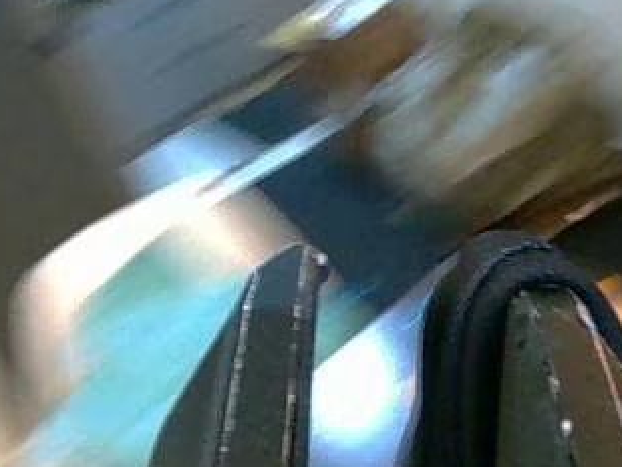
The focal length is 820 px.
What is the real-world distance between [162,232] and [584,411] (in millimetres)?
915

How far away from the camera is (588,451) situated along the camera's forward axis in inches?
2.93

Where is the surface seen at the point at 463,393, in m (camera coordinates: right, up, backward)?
(0.018, -0.019, -0.098)

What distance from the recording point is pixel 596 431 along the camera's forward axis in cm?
7.6

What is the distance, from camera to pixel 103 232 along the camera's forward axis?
3.316 feet

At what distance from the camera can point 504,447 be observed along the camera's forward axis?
8.9cm

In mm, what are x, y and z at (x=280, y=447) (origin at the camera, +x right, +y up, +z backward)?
(-3, -19, -74)

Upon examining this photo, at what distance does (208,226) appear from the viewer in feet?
3.197

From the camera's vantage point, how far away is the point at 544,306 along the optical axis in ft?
0.310

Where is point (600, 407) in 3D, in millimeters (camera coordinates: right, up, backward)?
(27, -16, -78)

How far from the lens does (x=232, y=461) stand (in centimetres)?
7.3

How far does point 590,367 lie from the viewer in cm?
8.4

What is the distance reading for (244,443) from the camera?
7.4 cm
